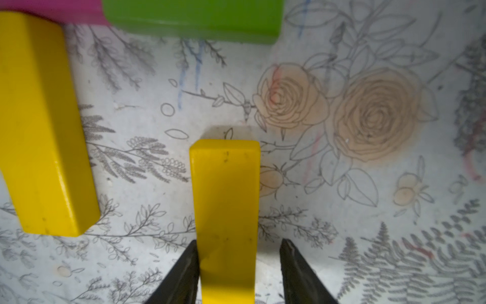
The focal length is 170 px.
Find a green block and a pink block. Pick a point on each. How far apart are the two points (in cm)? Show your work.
Green block: pixel (230, 20), depth ~ 5.7 cm
Pink block: pixel (61, 11), depth ~ 5.9 cm
Gap in the image plane ~ 5.9 cm
Depth gap = 5.9 - 5.7 = 0.2 cm
Straight-line distance = sqrt(gap in the image plane**2 + depth gap**2) = sqrt(5.9**2 + 0.2**2) = 5.9 cm
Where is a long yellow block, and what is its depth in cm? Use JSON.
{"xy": [44, 163], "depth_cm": 7.5}
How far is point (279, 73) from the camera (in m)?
0.074
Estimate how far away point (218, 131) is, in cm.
8.3
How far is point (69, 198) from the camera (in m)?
0.081
